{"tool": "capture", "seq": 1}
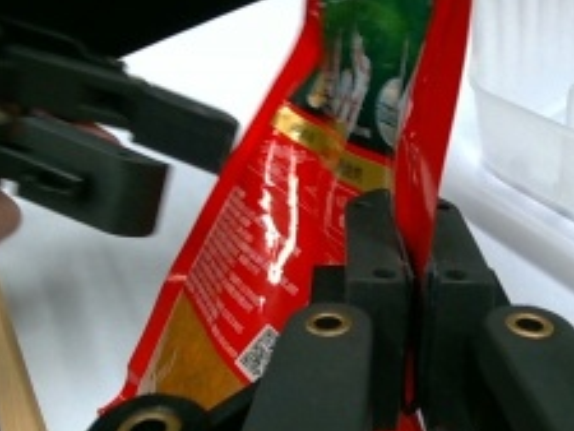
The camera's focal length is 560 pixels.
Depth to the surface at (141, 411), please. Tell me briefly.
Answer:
The depth is 6.2 cm.
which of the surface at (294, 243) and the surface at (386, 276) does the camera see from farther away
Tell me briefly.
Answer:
the surface at (294, 243)
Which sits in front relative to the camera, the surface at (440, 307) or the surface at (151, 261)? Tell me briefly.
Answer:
The surface at (440, 307) is closer to the camera.
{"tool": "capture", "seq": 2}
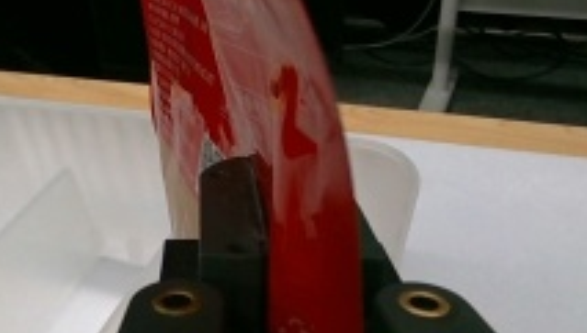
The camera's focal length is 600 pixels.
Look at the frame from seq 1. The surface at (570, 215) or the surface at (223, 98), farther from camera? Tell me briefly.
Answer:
The surface at (223, 98), I'd say.
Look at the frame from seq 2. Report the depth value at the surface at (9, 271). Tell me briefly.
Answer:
That's 25.2 cm.
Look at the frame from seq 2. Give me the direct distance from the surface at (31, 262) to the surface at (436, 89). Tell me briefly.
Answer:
~154.8 cm
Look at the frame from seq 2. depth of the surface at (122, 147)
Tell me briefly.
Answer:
28.4 cm, roughly.
